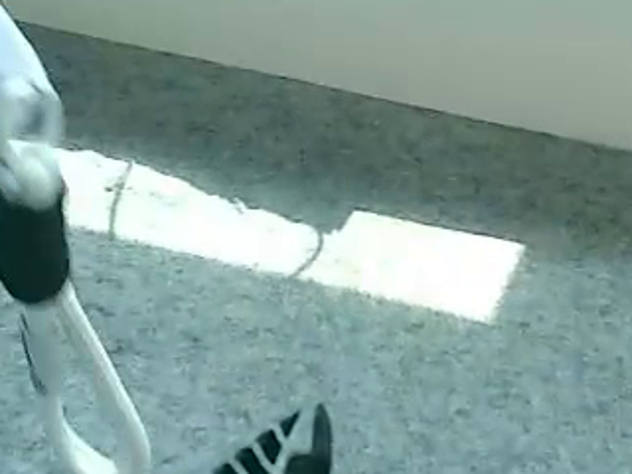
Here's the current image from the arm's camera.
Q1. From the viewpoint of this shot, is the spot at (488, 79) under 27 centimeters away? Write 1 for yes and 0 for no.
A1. 0

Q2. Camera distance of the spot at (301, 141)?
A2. 47.3 centimeters.

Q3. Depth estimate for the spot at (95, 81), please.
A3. 49.2 centimeters.

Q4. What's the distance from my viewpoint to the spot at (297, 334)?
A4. 36.8 centimeters.

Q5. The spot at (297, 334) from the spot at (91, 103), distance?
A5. 18.6 centimeters.

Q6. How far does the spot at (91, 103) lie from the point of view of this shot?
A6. 47.5 centimeters.

